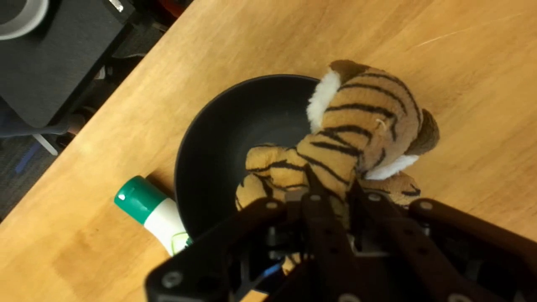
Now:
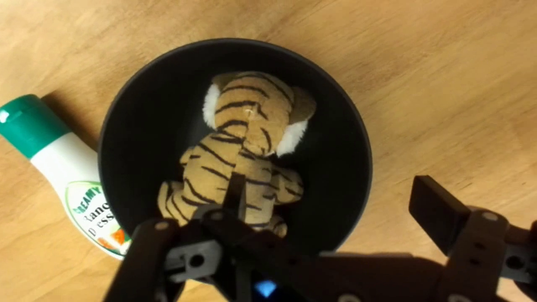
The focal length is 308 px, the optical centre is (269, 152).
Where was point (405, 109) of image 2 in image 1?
[453, 142]
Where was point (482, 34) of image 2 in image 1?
[511, 68]
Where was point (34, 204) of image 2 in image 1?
[142, 260]
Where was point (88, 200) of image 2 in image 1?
hidden
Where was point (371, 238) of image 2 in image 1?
hidden
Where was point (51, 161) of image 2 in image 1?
[157, 222]
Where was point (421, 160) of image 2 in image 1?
[481, 188]
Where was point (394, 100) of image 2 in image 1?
[440, 136]
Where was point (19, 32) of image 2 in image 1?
[137, 126]
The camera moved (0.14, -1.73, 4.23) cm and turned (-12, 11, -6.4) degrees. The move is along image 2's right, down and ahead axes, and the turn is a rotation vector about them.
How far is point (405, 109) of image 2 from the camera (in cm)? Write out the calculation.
Same point in image 1: (453, 142)
Lens distortion: small
With the camera's turn undone = (453, 142) rotated by (12, -11, 6.4) degrees = (387, 96)
Shift in x = 387 - 405 = -18 px
Pixels from centre = 387 - 269 = 118 px
Depth = (focal length * move right - pixels from centre * move ahead) / shift = (308 * 0.14 - 118 * 4.23) / (-18) = (43.12 - 499.14) / (-18) = -456.02 / (-18) = 25.3 cm
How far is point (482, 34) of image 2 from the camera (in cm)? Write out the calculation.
Same point in image 1: (511, 68)
Lens distortion: small
With the camera's turn undone = (511, 68) rotated by (12, -11, 6.4) degrees = (450, 33)
Shift in x = 450 - 482 = -32 px
Pixels from centre = 450 - 269 = 181 px
Depth = (focal length * move right - pixels from centre * move ahead) / shift = (308 * 0.14 - 181 * 4.23) / (-32) = (43.12 - 765.63) / (-32) = -722.51 / (-32) = 22.6 cm
